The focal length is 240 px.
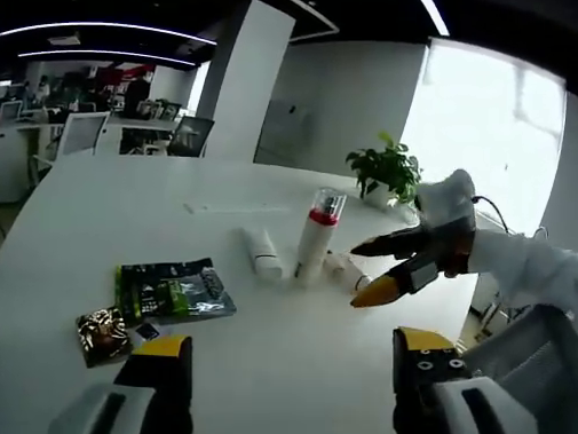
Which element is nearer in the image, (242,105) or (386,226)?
(386,226)

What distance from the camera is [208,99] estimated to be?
2.768 m

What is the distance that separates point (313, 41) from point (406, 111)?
7.643 ft

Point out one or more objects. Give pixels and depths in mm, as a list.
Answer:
- brown packet (101,331): 182 mm
- white tube (260,254): 408 mm
- green foil packet (173,291): 290 mm

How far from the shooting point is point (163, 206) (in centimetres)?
51.9

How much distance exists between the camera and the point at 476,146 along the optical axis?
1844 millimetres

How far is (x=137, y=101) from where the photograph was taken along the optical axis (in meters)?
3.019

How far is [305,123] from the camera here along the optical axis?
3575 millimetres

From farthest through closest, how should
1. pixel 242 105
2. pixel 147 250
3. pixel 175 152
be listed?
pixel 242 105, pixel 175 152, pixel 147 250

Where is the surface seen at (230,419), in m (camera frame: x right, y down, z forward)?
(-0.055, 0.185, 0.159)

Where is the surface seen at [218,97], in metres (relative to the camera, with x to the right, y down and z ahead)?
(-0.865, -1.449, 2.599)

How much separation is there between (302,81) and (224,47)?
1.491 meters

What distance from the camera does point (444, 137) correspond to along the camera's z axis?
2.111 meters

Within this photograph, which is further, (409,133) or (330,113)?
(330,113)

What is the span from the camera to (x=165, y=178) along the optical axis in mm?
705

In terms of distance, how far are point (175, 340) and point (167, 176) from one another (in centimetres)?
74.0

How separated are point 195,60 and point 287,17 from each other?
3168mm

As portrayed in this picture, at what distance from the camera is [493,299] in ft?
5.431
